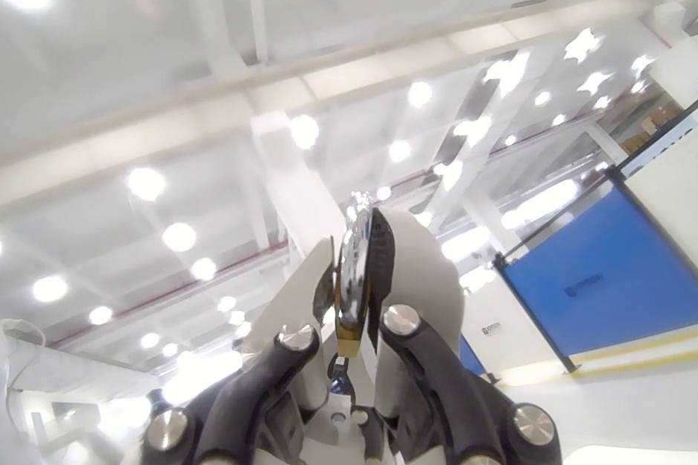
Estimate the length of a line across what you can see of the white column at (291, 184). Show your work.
Physical span ~ 47.8 cm
Edge pixels: (269, 195), (316, 173)
Span in pixels = sqrt((316 - 269)**2 + (195 - 173)**2) = 52 px
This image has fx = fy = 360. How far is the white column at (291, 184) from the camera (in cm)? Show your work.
Distance from the camera = focal length * physical span / span in pixels = 360 * 47.8 / 52 = 330.9 cm
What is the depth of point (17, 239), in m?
3.66
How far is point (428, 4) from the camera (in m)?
4.09
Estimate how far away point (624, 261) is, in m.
2.34
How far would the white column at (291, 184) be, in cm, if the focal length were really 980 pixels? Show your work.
Distance from the camera = focal length * physical span / span in pixels = 980 * 47.8 / 52 = 900.8 cm
